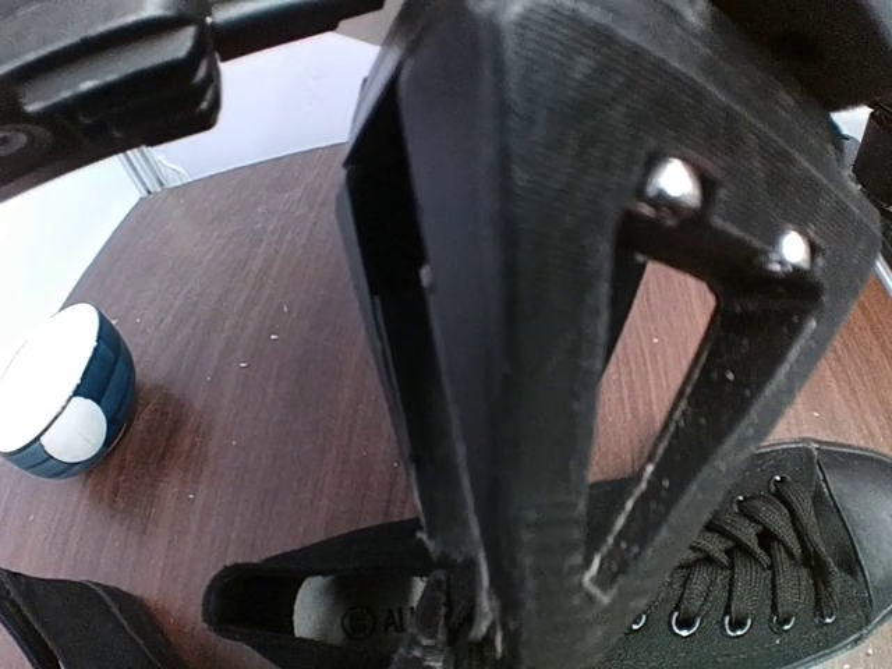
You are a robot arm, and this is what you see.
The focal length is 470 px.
If the camera image were mistakenly flipped horizontally, would the shoe @ 782,584 appear to the left or right of the gripper? left
Which side of the image, right or left, is nearer to the blue-and-white bowl @ 70,379? left
To extend this photo's scene beyond the shoe @ 782,584, continuing away from the gripper, should I add canvas on the left or right edge? right
